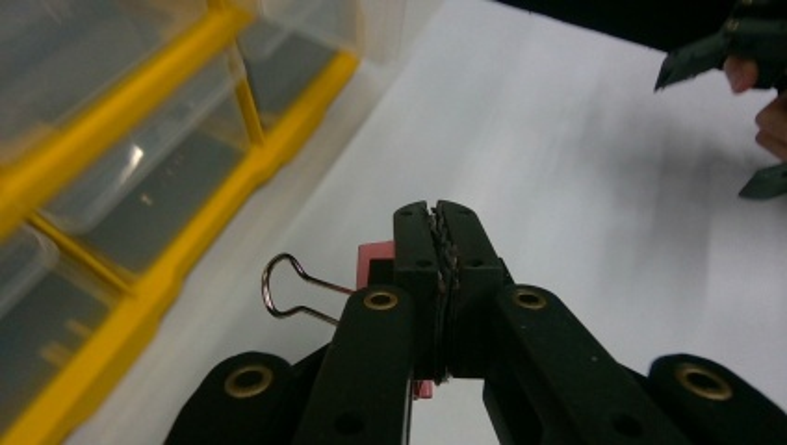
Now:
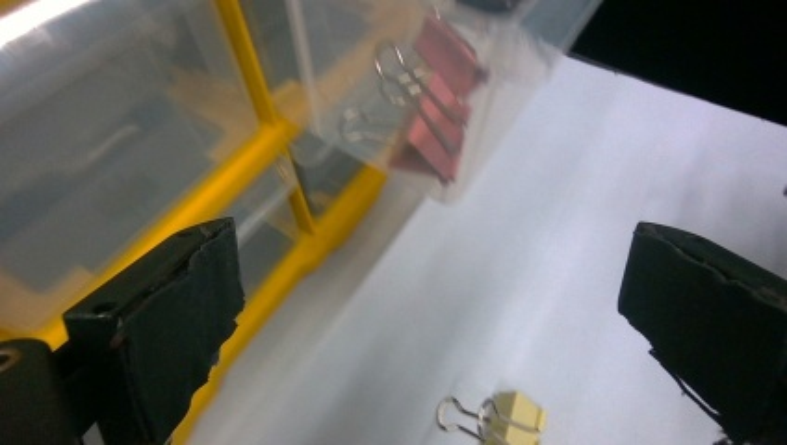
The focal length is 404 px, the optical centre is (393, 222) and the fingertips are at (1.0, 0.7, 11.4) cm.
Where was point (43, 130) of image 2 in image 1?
out of view
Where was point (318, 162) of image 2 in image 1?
[266, 57]
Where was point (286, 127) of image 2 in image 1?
[236, 13]
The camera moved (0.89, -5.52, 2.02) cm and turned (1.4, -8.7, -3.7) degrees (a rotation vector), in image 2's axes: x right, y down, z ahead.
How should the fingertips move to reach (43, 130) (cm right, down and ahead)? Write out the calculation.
Same point in image 1: out of view, so can't triangulate
Depth by eye ~ 10.7 cm
Right of the camera = (x - centre x) * depth / focal length = (43 - 393) * 10.7 / 404 = -9.3 cm
Down from the camera = (y - centre y) * depth / focal length = (130 - 222) * 10.7 / 404 = -2.4 cm
Offset = (right, down, depth) - fingertips = (-9.3, -2.4, 10.7) - (1.0, 0.7, 11.4) = (-10.3, -3.1, -0.7) cm
If I closed now, would that point be between the fingertips? no
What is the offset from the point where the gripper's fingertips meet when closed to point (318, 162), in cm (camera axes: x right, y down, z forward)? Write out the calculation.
Same point in image 1: (266, 57)
Lens distortion: small
Corrected for the turn = (266, 57) rotated by (-1.4, 8.7, 3.7) degrees = (342, 68)
Disparity in y = 68 - 162 = -94 px
Pixels from centre = 68 - 222 = -154 px
Depth = (focal length * move down - pixels from centre * move ahead) / disparity = (404 * (-5.52) - (-154) * 2.02) / (-94) = (-2230.08 - (-311.08)) / (-94) = -1919 / (-94) = 20.4 cm
Right of the camera = (x - centre x) * depth / focal length = (318 - 393) * 20.4 / 404 = -3.8 cm
Down from the camera = (y - centre y) * depth / focal length = (162 - 222) * 20.4 / 404 = -3.0 cm
Offset = (right, down, depth) - fingertips = (-3.8, -3.0, 20.4) - (1.0, 0.7, 11.4) = (-4.8, -3.7, 9.0) cm
If I closed now, would that point be between the fingertips? no
